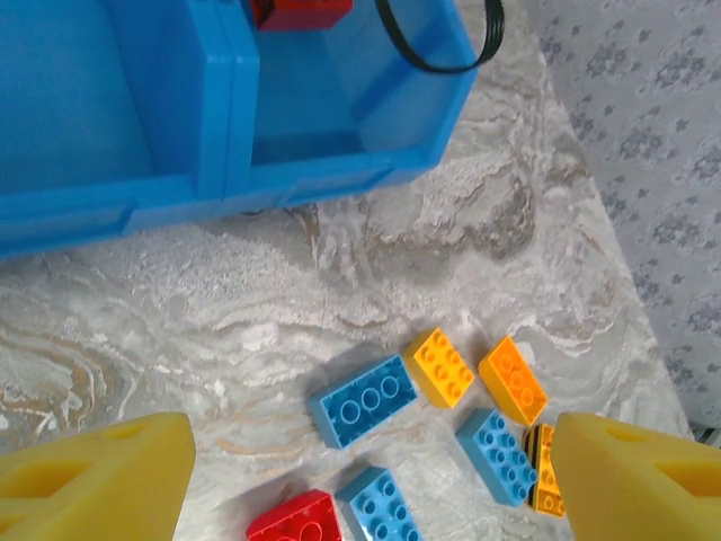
Would someone who claims the orange brick at 513,380 lies left of the image centre be mistaken?
Answer: yes
After rotating the picture half a turn, is the orange brick at 513,380 on the left or right of the blue brick at 363,400?
Answer: left
